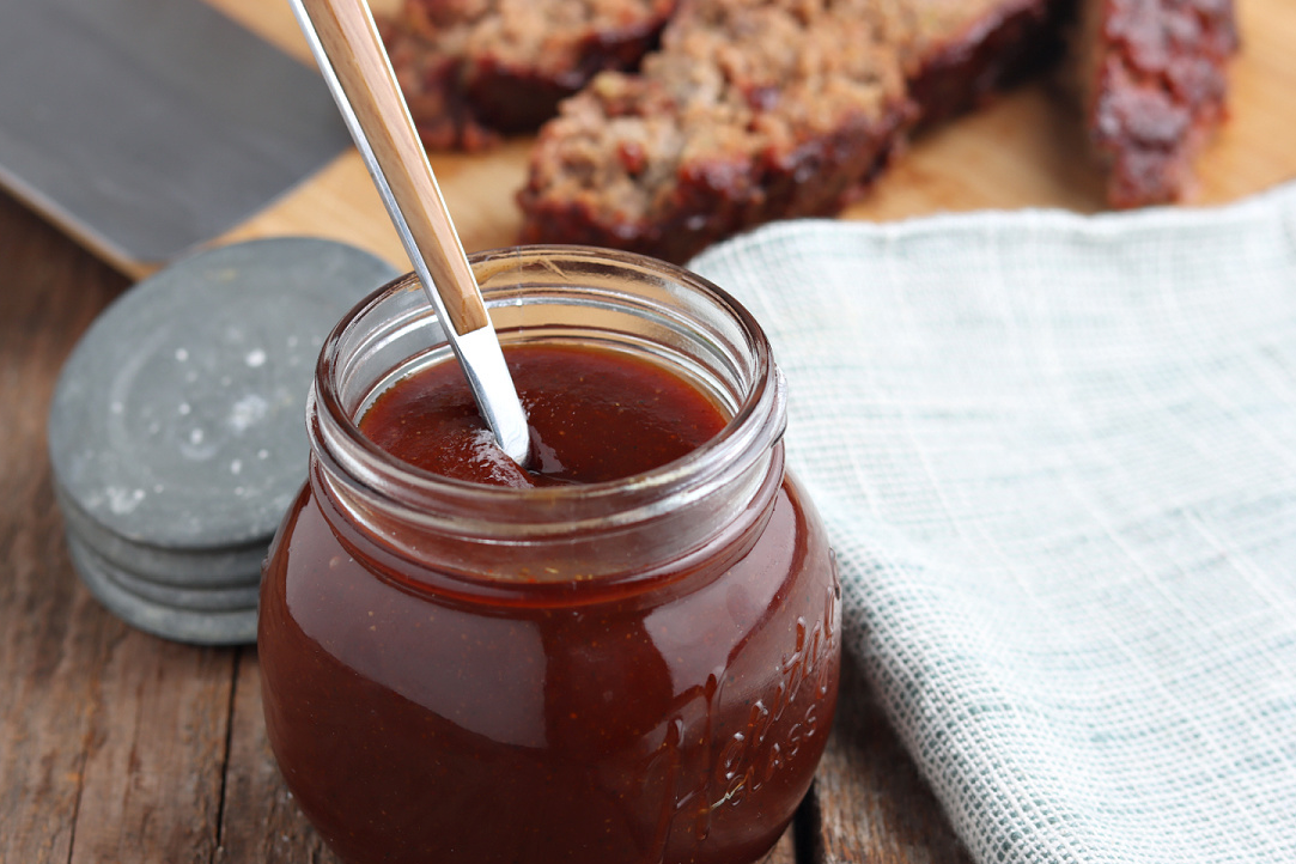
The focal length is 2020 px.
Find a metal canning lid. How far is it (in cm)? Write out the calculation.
Pixel: (198, 423)
Endpoints: (108, 606), (284, 238)
Size in the image = √((284 − 108)² + (606 − 238)²) = 408 px
Physical size ≈ 8.1 cm
Depth = focal length × physical size ÷ size in the image = 2020 × 8.1 ÷ 408 = 40.1 cm
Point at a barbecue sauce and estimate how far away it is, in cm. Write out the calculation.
Pixel: (549, 677)
Endpoints: (269, 734), (838, 621)
Size in the image = √((838 − 269)² + (734 − 621)²) = 580 px
Physical size ≈ 8.7 cm
Depth = focal length × physical size ÷ size in the image = 2020 × 8.7 ÷ 580 = 30.3 cm
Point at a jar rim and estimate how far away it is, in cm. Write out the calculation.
Pixel: (549, 499)
Endpoints: (308, 414), (782, 396)
Size in the image = √((782 − 308)² + (414 − 396)²) = 474 px
Physical size ≈ 6.8 cm
Depth = focal length × physical size ÷ size in the image = 2020 × 6.8 ÷ 474 = 29.0 cm
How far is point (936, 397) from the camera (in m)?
0.42
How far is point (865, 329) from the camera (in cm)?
42.0
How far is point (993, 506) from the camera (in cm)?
39.9
